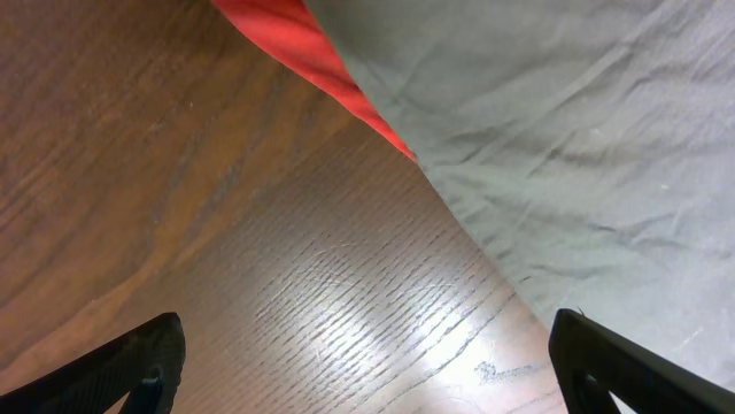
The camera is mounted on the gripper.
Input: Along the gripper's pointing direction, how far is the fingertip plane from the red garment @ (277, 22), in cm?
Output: Around 13.1 centimetres to go.
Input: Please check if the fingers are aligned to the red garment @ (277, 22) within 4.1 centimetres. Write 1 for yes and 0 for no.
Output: 0
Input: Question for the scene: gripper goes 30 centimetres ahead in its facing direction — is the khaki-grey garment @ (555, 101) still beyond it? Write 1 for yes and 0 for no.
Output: 0
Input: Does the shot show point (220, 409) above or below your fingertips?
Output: In the shot, point (220, 409) is below the fingertips.
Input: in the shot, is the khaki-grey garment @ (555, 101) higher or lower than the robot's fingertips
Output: The khaki-grey garment @ (555, 101) is higher in the shot.
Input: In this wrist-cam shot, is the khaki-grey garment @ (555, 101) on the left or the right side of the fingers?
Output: Easy: right.
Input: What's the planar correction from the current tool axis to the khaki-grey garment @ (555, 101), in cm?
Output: Move the gripper 9.9 centimetres to the right and 4.0 centimetres up.
